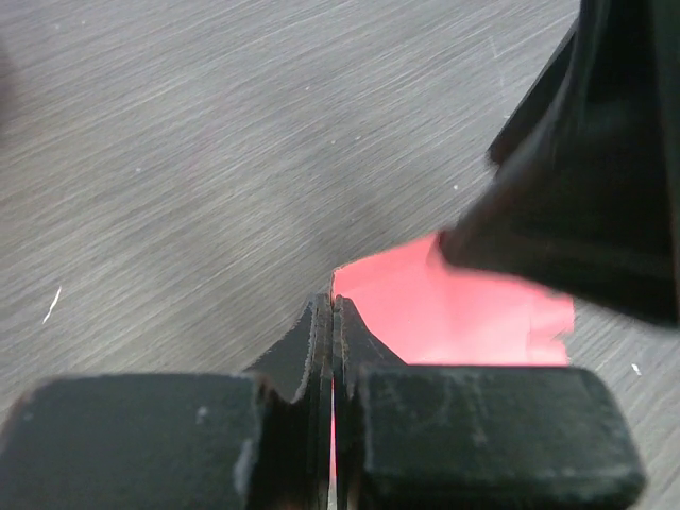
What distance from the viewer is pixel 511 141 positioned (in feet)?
0.586

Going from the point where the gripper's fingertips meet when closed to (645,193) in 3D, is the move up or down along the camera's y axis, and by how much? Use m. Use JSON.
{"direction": "up", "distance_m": 0.033}

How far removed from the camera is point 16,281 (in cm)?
27.7

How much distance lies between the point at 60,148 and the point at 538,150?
0.339 metres

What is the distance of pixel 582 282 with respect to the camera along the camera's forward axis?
12.6 centimetres

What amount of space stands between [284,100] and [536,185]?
283mm

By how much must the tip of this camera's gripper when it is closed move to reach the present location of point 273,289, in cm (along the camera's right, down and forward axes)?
(-4.5, 0.5, 14.8)

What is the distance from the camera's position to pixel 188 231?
30.4 cm

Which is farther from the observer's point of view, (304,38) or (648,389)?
(304,38)

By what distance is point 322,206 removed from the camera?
12.73 inches

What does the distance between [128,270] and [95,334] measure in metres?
0.047

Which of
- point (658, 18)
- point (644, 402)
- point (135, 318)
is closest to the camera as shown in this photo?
point (658, 18)

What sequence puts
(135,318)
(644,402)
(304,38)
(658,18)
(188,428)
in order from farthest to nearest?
1. (304,38)
2. (644,402)
3. (135,318)
4. (658,18)
5. (188,428)

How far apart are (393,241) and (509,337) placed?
0.355ft

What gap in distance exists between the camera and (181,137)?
1.073 feet

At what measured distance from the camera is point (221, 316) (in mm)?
287

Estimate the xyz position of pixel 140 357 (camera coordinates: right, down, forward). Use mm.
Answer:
(-131, 66, 272)

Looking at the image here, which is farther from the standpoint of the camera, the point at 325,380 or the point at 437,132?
the point at 437,132

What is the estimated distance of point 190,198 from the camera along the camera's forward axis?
312mm

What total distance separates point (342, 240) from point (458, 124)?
153 millimetres

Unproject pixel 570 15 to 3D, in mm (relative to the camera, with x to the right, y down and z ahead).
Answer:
(239, -252, 430)

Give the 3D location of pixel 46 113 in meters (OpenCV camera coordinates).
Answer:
(-0.228, -0.111, 0.319)

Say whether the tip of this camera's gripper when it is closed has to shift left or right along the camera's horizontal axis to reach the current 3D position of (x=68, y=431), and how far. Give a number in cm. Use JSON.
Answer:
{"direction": "left", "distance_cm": 1.7}

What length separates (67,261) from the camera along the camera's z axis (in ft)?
0.936

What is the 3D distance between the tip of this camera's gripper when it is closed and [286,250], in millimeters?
165

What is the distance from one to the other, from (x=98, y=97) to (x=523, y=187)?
0.343 m

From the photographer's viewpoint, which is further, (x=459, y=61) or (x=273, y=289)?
(x=459, y=61)
